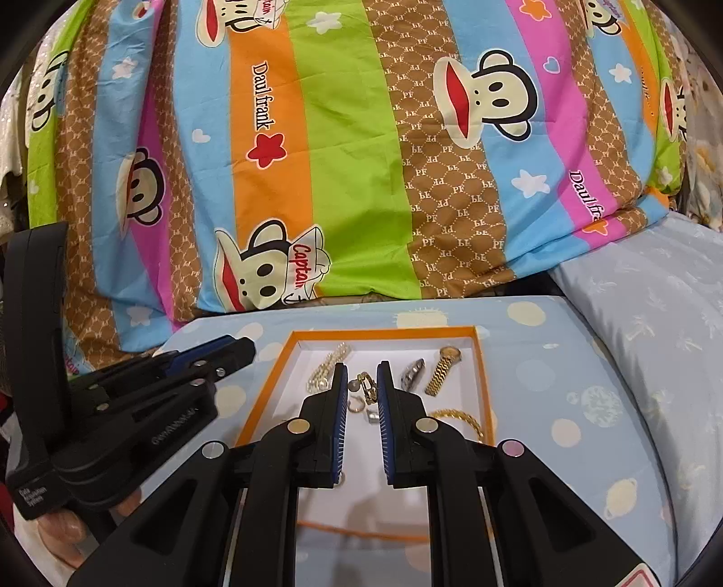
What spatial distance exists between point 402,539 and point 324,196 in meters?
0.430

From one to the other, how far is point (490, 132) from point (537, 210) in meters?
0.152

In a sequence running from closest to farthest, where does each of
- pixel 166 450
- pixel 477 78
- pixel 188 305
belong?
pixel 166 450
pixel 477 78
pixel 188 305

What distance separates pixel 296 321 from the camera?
383mm

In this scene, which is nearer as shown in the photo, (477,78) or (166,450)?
(166,450)

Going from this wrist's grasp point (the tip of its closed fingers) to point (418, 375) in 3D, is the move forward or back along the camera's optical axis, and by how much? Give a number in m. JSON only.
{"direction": "forward", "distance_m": 0.136}

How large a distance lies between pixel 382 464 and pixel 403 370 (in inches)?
4.06

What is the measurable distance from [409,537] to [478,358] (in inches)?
6.74

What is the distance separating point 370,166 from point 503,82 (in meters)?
0.300

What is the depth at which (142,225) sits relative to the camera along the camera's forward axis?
1.538ft

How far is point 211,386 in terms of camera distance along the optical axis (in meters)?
0.111

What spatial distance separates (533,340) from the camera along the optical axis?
27.5 cm

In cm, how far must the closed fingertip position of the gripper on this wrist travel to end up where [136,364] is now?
15.1

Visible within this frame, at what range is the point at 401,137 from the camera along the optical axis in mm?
370

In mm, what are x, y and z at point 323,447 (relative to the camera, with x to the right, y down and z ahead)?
(-11, 41, 72)

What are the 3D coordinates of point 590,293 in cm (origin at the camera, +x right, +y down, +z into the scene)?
(27.9, -1.3, 26.1)

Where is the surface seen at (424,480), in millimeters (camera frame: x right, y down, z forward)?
(17, 48, 64)

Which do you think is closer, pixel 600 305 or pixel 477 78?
pixel 600 305

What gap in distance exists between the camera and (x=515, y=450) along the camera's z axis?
0.203 ft

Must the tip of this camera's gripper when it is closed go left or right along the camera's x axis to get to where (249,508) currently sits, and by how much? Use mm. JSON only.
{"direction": "left", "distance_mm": 26}

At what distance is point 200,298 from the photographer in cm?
46.2

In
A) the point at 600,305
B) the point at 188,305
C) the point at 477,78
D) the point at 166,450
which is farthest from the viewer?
the point at 188,305

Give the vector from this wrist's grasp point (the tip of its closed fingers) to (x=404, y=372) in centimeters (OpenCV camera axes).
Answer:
(4.0, 3.2, 14.4)

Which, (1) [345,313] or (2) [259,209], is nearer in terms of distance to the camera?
(1) [345,313]

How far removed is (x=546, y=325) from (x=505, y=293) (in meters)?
0.102

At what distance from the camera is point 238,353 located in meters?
0.161

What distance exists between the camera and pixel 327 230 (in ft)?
1.348
